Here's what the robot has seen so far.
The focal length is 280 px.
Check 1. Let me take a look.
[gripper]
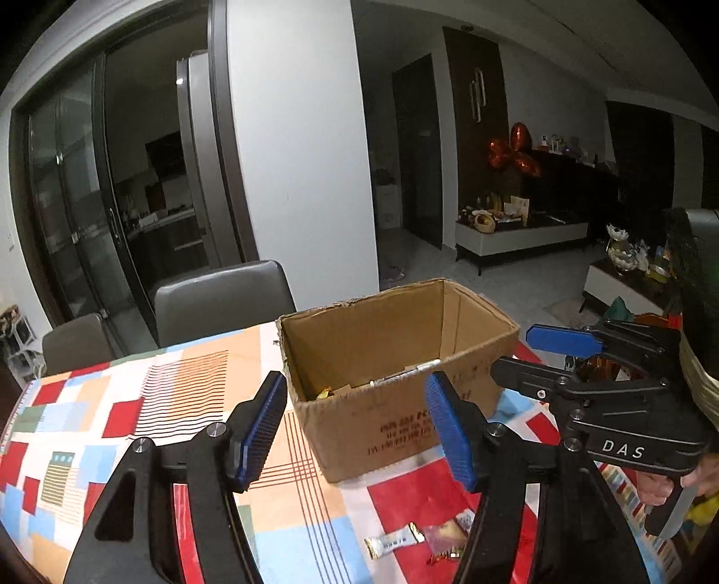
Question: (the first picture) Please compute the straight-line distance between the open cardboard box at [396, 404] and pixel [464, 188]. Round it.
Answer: It comes to 245 cm.

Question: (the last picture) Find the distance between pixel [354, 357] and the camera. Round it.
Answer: Somewhere near 37 cm.

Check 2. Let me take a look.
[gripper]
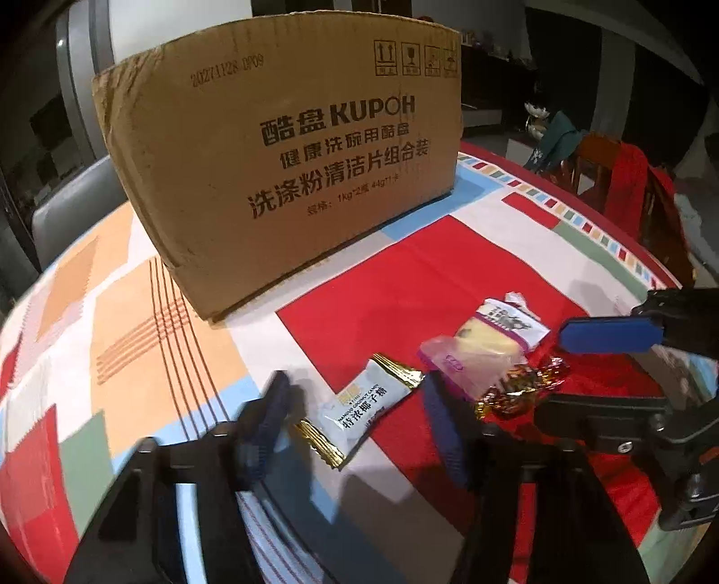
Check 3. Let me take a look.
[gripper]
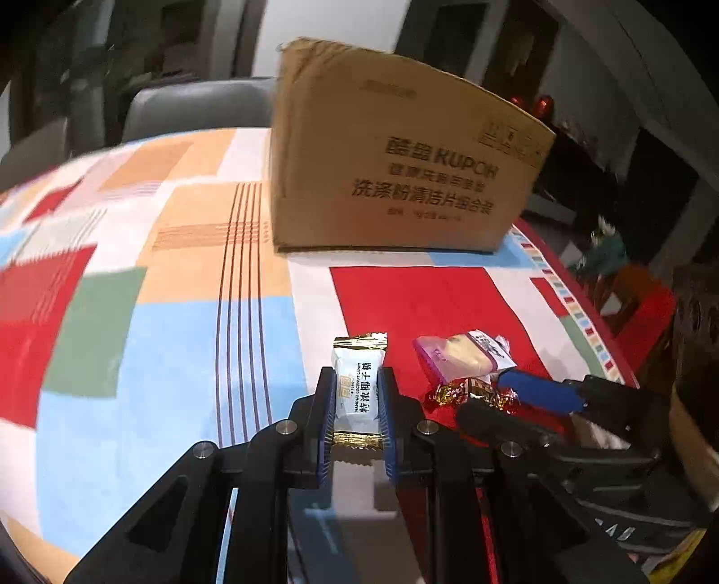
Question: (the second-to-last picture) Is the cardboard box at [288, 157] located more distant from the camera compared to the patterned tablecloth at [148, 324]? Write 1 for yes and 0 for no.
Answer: 0

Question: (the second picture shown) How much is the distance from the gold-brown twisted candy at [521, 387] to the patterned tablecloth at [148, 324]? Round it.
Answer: Somewhere around 23 cm.

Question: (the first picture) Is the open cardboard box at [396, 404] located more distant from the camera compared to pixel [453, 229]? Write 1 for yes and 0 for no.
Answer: 0

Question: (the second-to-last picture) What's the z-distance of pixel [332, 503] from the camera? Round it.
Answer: I'd say 9 cm.

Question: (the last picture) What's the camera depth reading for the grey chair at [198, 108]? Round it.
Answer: Around 39 cm.

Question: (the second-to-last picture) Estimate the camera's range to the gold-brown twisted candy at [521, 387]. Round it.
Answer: Around 10 cm.

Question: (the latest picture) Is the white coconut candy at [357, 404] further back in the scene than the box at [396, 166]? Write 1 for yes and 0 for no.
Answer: 0

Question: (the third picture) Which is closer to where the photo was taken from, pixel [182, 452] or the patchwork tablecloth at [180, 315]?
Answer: It looks like pixel [182, 452] is nearer.

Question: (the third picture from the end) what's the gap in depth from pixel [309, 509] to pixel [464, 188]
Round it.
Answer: That's about 194 cm.

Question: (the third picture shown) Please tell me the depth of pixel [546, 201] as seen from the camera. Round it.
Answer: Close to 223 cm.

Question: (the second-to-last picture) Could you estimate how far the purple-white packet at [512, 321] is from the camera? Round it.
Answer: It's roughly 12 cm from the lens.

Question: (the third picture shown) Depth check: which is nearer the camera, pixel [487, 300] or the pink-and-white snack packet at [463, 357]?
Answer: The pink-and-white snack packet at [463, 357] is the nearer one.

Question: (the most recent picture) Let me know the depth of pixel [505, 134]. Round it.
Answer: I'd estimate 16 cm.

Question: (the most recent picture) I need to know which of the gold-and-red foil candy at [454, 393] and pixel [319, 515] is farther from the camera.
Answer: The gold-and-red foil candy at [454, 393].

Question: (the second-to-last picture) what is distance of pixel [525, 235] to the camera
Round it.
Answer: Its depth is about 19 cm.

